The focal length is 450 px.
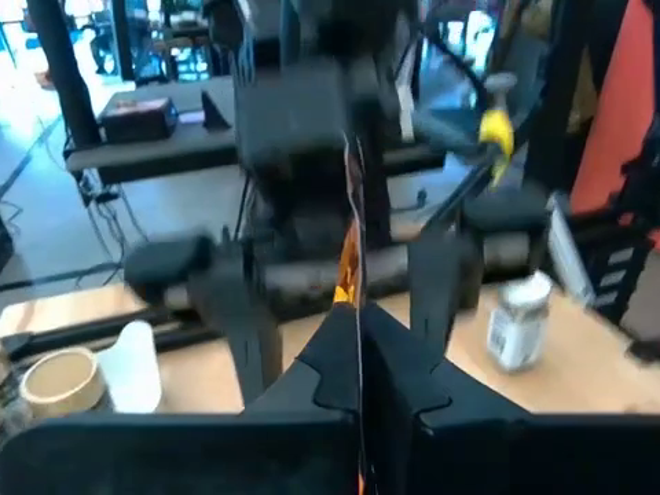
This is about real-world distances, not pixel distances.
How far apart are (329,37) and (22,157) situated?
4285 millimetres

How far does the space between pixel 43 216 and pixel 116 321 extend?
267.7 cm

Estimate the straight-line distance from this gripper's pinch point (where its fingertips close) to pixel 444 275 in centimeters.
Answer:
7.5

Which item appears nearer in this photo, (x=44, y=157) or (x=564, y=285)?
(x=564, y=285)

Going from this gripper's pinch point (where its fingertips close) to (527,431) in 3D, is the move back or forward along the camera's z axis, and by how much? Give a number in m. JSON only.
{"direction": "back", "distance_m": 0.074}

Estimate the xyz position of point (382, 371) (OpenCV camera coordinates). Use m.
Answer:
(0.009, 0.022, 0.078)

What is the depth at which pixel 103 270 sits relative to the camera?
2.202m

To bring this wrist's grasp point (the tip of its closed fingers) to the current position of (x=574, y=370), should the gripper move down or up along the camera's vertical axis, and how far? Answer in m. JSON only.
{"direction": "down", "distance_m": 0.114}

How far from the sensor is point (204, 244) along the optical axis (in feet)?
0.647

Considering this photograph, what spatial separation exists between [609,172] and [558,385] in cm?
206.1

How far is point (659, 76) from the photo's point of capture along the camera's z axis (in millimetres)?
660

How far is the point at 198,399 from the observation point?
1.550ft

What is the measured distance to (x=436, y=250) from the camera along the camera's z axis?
17.4 cm

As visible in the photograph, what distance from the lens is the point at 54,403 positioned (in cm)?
33.4

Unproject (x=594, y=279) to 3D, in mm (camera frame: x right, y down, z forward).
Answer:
(420, 51, 717)

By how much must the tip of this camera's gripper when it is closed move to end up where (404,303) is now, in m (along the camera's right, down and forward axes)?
(0.093, 0.054, 0.490)

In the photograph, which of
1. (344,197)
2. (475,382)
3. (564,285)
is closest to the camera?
(475,382)

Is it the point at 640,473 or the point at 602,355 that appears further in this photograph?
the point at 602,355

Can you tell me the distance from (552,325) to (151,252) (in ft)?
1.672

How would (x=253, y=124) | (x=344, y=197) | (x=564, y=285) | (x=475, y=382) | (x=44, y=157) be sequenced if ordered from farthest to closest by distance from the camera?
1. (x=44, y=157)
2. (x=564, y=285)
3. (x=344, y=197)
4. (x=253, y=124)
5. (x=475, y=382)

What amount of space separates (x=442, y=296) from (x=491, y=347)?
1.194 ft

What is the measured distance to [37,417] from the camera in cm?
34.1

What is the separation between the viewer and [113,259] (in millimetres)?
2267

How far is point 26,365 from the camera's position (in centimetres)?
50.9

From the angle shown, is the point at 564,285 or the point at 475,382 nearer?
the point at 475,382

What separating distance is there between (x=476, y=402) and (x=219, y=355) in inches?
19.85

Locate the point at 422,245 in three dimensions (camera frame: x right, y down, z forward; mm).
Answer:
(36, -1, 176)
